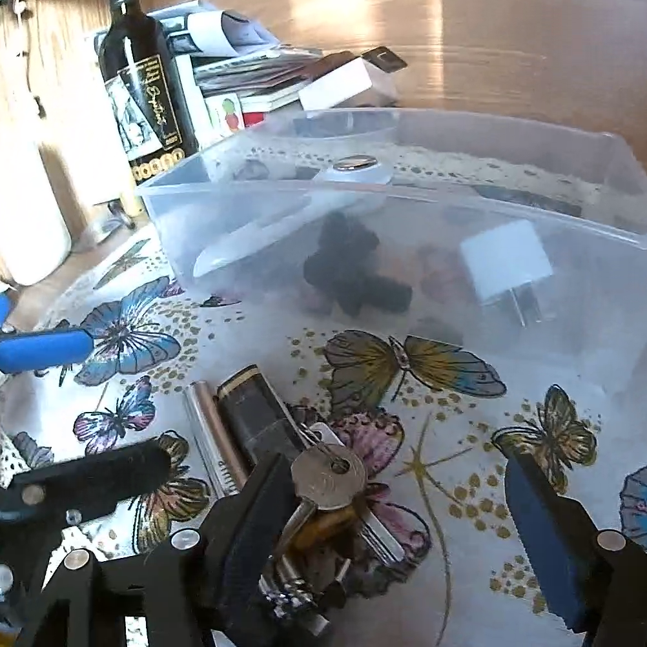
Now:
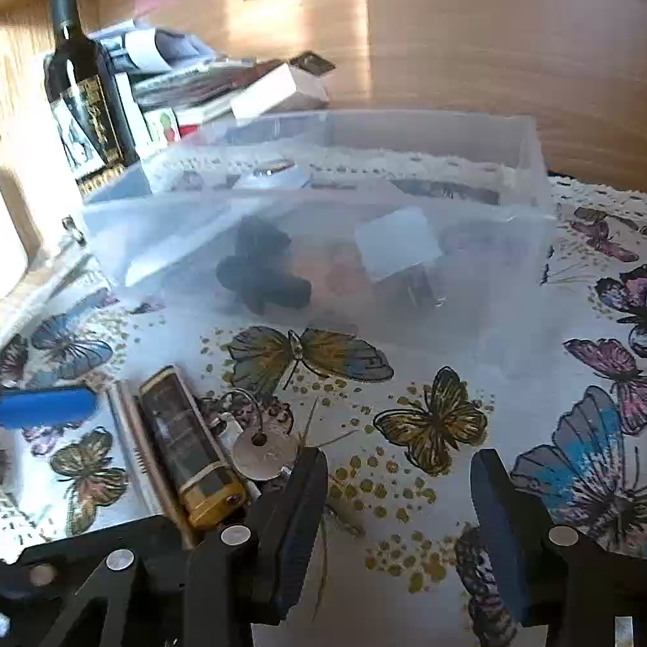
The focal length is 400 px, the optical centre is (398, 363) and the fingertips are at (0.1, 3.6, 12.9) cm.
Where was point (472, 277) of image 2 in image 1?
[579, 295]
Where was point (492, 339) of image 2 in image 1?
[598, 359]
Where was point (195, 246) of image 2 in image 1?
[273, 240]
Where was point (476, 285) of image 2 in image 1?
[584, 304]
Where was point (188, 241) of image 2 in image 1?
[265, 234]
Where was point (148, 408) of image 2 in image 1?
[231, 413]
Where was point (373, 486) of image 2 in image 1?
[493, 506]
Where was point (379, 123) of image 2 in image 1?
[459, 126]
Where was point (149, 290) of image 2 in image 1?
[221, 283]
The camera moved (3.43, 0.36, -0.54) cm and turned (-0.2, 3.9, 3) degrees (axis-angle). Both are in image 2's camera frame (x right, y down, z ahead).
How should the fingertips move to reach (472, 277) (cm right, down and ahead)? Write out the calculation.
Same point in image 1: (579, 295)
Lens distortion: too large to triangulate
Depth ~ 13.9 cm
Right of the camera ~ 2.7 cm
Down from the camera ~ -3.1 cm
From the fingertips = (right, down, depth) - fingertips = (2.7, -3.1, 13.9) - (0.1, 3.6, 12.9) = (2.6, -6.7, 1.0) cm
Between the fingers? no
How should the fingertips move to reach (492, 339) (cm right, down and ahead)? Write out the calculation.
Same point in image 1: (598, 359)
Lens distortion: too large to triangulate
Depth ~ 16.3 cm
Right of the camera = (x - centre x) * depth / focal length = (492 - 398) * 16.3 / 400 = 3.8 cm
Down from the camera = (y - centre y) * depth / focal length = (339 - 363) * 16.3 / 400 = -1.0 cm
From the fingertips = (right, down, depth) - fingertips = (3.8, -1.0, 16.3) - (0.1, 3.6, 12.9) = (3.7, -4.6, 3.4) cm
Between the fingers? no
